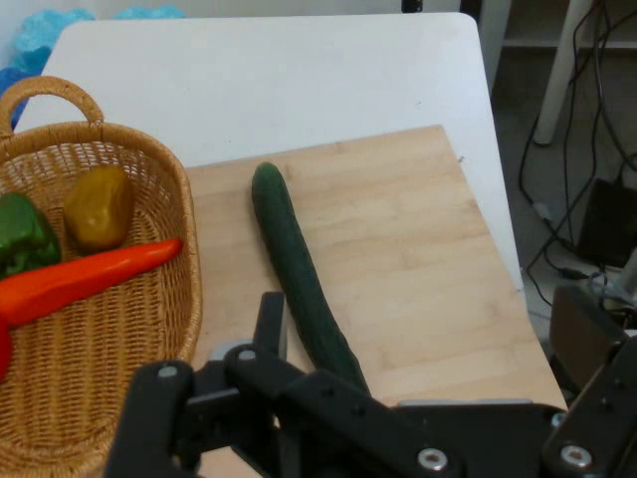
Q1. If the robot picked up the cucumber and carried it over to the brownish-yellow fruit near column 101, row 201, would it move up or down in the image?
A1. up

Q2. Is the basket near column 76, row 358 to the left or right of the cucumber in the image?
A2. left

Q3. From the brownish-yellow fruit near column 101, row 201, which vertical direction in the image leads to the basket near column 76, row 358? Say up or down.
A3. down

